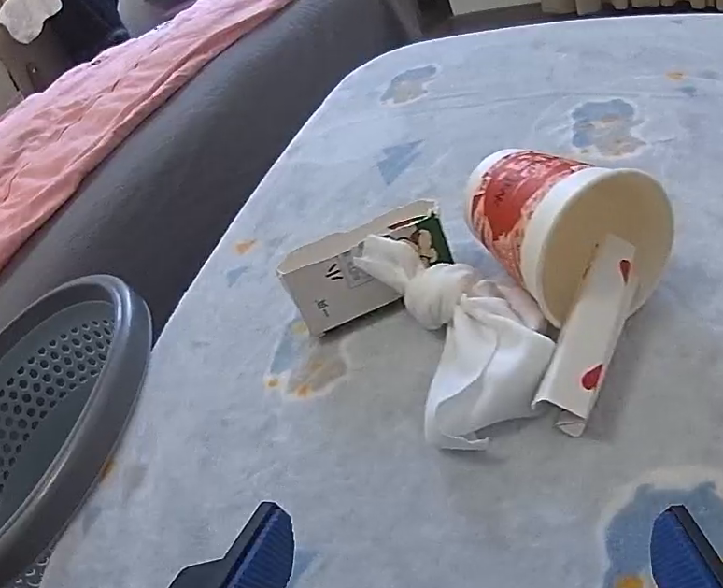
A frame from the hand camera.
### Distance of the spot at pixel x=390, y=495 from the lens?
approximately 21.0 cm

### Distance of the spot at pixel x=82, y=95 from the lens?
approximately 79.2 cm

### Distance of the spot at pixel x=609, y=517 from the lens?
approximately 17.0 cm

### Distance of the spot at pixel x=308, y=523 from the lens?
approximately 21.5 cm

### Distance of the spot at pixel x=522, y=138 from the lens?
approximately 36.7 cm

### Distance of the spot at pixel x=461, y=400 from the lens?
approximately 20.7 cm

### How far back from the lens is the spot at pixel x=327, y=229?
approximately 36.5 cm

